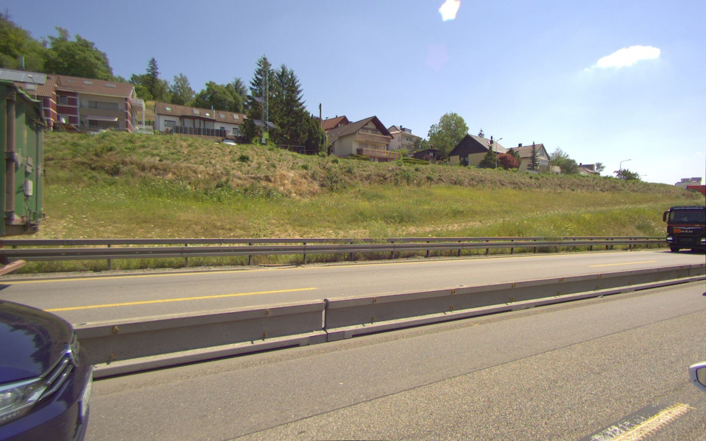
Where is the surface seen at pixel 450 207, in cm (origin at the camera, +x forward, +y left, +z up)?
(3448, -908, 146)

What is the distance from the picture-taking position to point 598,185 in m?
68.7

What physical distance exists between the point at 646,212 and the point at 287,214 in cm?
4234

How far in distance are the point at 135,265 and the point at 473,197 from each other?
39.6 meters

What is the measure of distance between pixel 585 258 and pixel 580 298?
10.2m

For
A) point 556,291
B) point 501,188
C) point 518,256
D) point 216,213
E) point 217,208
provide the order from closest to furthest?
point 556,291 → point 518,256 → point 216,213 → point 217,208 → point 501,188

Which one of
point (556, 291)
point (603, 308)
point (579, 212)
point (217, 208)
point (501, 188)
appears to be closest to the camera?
point (603, 308)

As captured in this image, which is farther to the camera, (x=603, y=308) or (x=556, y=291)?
(x=556, y=291)

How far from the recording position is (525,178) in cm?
6113

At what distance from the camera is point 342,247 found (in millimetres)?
13814

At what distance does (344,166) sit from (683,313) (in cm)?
4234

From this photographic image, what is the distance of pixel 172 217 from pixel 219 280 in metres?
14.7

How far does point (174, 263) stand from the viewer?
446 inches

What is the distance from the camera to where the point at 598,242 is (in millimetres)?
24895

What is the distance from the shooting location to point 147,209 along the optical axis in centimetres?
2282

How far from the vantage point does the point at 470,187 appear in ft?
168

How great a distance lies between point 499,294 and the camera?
644 cm

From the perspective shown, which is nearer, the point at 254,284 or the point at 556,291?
the point at 556,291

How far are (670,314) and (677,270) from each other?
6039 millimetres

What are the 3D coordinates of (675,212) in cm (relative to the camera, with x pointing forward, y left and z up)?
(2599, -2294, 75)

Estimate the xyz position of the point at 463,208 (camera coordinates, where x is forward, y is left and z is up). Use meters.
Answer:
(35.03, -10.41, 1.34)

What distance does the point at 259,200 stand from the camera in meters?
29.5

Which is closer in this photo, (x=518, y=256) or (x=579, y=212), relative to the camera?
(x=518, y=256)
